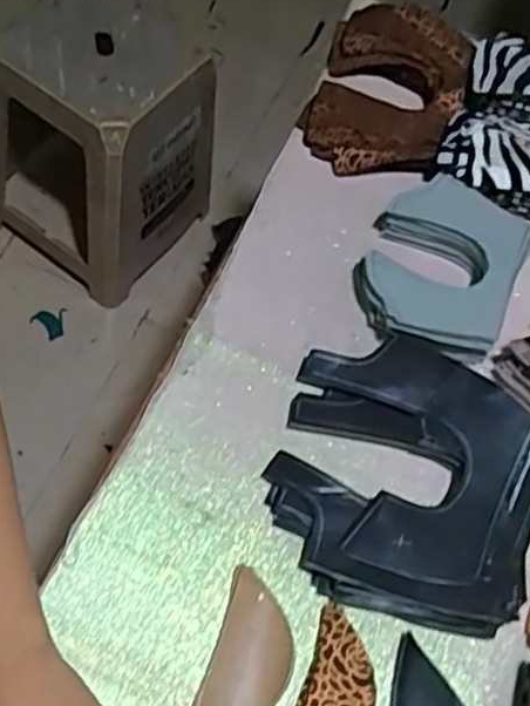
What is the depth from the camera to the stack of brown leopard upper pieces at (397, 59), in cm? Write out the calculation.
Edge pixels: (414, 4), (340, 176)
True size across the view ≈ 17.4 cm
Size in the image = √((414 − 340)² + (176 − 4)²) = 187 px
Focal length ≈ 750 px
Depth = focal length × true size / size in the image = 750 × 17.4 / 187 = 69.8 cm
